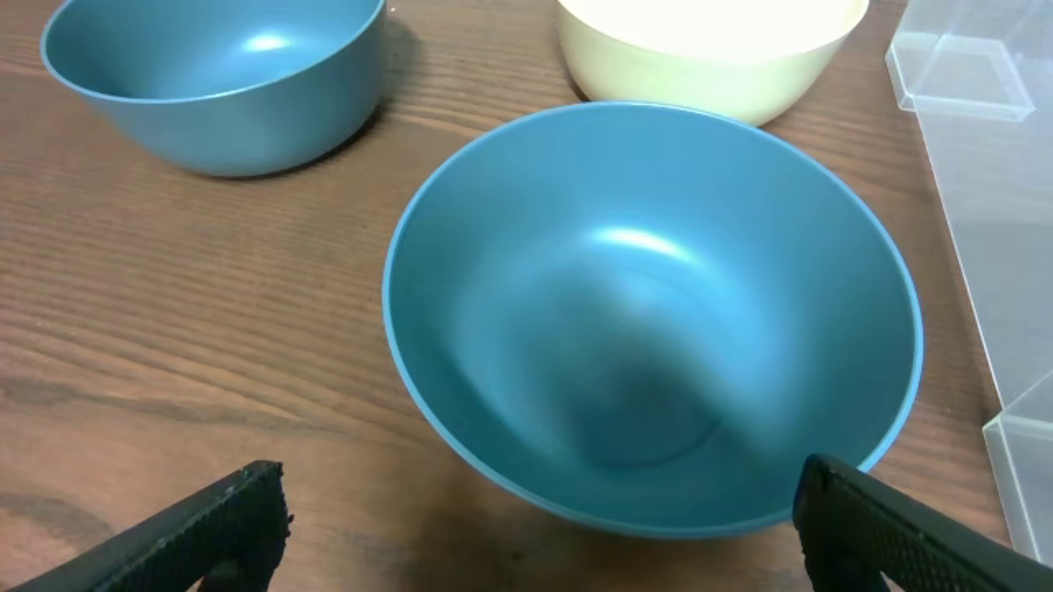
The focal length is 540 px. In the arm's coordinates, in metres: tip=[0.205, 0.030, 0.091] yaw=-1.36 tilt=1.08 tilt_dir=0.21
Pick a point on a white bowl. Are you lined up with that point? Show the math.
White bowl: at (729, 56)
Going straight down, the gripper lands at: (526, 574)
Offset right in the image ≈ 0.090 m
Offset up in the image ≈ 0.200 m
Image right, in the arm's axes = (cos(yaw), sin(yaw)) = (cos(-1.36), sin(-1.36)) = (0.209, -0.978)
Image up, in the arm's axes = (-sin(yaw), cos(yaw)) = (0.978, 0.209)
Move = offset right · image right + offset up · image up = 0.090 · (0.209, -0.978) + 0.200 · (0.978, 0.209) = (0.214, -0.046) m
Target = tip + move = (0.205, 0.030) + (0.214, -0.046) = (0.419, -0.016) m
Distance to move = √(0.214² + (-0.046)²) = 0.219 m
Lined up (within 0.02 m)? 0.219 ≥ 0.02, so no
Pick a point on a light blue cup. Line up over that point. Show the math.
Light blue cup: at (257, 50)
Going straight down, the gripper lands at: (526, 574)
Offset right in the image ≈ -0.179 m
Offset up in the image ≈ 0.305 m
Image right, in the arm's axes = (cos(yaw), sin(yaw)) = (cos(-1.36), sin(-1.36)) = (0.209, -0.978)
Image up, in the arm's axes = (-sin(yaw), cos(yaw)) = (0.978, 0.209)
Move = offset right · image right + offset up · image up = -0.179 · (0.209, -0.978) + 0.305 · (0.978, 0.209) = (0.261, 0.239) m
Target = tip + move = (0.205, 0.030) + (0.261, 0.239) = (0.466, 0.269) m
Distance to move = √(0.261² + 0.239²) = 0.354 m
Already lined up (within 0.02 m)? 0.354 ≥ 0.02, so no
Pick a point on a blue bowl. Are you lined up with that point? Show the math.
Blue bowl: at (652, 314)
Going straight down, the gripper lands at: (526, 574)
Offset right in the image ≈ 0.053 m
Offset up in the image ≈ 0.100 m
Image right, in the arm's axes = (cos(yaw), sin(yaw)) = (cos(-1.36), sin(-1.36)) = (0.209, -0.978)
Image up, in the arm's axes = (-sin(yaw), cos(yaw)) = (0.978, 0.209)
Move = offset right · image right + offset up · image up = 0.053 · (0.209, -0.978) + 0.100 · (0.978, 0.209) = (0.109, -0.031) m
Target = tip + move = (0.205, 0.030) + (0.109, -0.031) = (0.314, -0.001) m
Distance to move = √(0.109² + (-0.031)²) = 0.113 m
Lined up (within 0.02 m)? 0.113 ≥ 0.02, so no
